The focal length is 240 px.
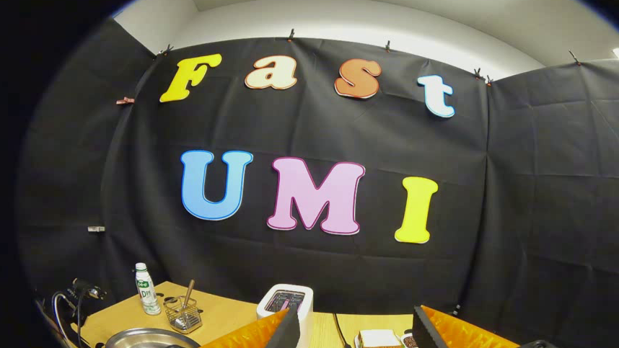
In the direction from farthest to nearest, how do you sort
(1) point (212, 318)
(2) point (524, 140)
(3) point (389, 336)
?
(2) point (524, 140) → (1) point (212, 318) → (3) point (389, 336)

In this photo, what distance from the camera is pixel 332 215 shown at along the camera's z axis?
2.936 feet

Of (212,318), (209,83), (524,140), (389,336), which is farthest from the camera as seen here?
(209,83)

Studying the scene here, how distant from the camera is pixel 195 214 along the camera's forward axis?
88.9cm

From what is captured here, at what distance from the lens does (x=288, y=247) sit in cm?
88.0

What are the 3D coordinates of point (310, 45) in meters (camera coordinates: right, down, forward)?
(-0.035, -0.795, 1.077)

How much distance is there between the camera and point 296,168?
0.94 metres

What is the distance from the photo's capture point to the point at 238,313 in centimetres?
64.4

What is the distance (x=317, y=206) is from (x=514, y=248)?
86.8 centimetres

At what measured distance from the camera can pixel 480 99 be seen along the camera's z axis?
3.217 feet

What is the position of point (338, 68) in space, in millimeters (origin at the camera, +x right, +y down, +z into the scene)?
(116, -606, 1047)

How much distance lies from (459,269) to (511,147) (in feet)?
2.35

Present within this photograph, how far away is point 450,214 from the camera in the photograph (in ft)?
2.82

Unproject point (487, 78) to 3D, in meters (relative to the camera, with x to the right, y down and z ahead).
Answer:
(1.045, -0.759, 1.029)

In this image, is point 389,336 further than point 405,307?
No

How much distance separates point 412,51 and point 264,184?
118.9 centimetres

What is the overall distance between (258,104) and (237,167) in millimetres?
334

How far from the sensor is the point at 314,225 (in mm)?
892

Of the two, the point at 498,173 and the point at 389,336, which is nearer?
the point at 389,336

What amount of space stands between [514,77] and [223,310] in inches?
73.62

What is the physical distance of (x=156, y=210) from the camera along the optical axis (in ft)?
2.79

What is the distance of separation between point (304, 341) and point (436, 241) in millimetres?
716

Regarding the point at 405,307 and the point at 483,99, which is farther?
the point at 483,99
